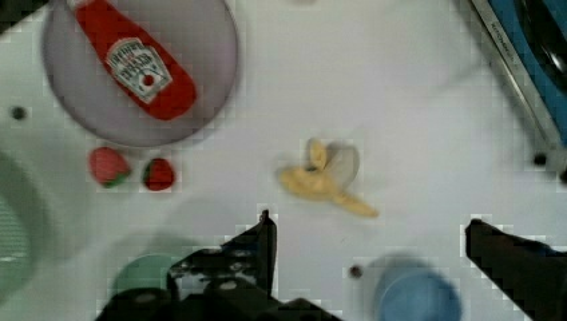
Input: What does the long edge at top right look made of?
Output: It looks like it is made of shiny metal.
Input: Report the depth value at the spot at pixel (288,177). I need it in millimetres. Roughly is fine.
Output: roughly 500 millimeters
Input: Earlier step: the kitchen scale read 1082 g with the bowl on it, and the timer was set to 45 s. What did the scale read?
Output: The scale read 1082 g.
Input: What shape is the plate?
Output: The plate is round.
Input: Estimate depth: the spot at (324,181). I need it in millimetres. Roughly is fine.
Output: roughly 495 millimeters
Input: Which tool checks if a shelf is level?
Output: A spirit level
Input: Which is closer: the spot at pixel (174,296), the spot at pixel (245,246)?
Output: the spot at pixel (174,296)
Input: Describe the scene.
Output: A white tabletop is seen from above, with a red ketchup bottle lying on a greyish plate and two strawberries just below it. A knobbly yellowish item lies near the middle, with green dishes at the left and a blue cup near the bottom. Black gripper fingers reach in from the bottom and right edges.
